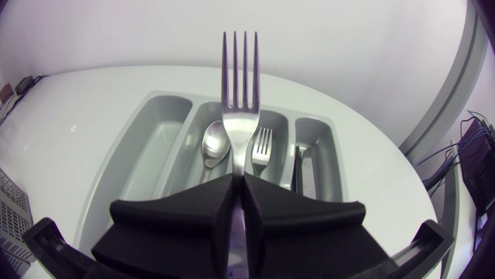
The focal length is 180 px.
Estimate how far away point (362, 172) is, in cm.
24.3
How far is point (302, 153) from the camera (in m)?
0.259
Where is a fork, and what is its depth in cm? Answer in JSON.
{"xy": [240, 115], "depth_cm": 9.8}
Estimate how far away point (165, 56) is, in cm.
42.9
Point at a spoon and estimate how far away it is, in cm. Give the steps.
Location: (215, 146)
Endpoints: (202, 151), (227, 151)
Span in pixels = 227 - 202 = 25 px
True span ≈ 3.5 cm
Depth = focal length × true span / span in pixels = 180 × 3.5 / 25 = 25.2 cm
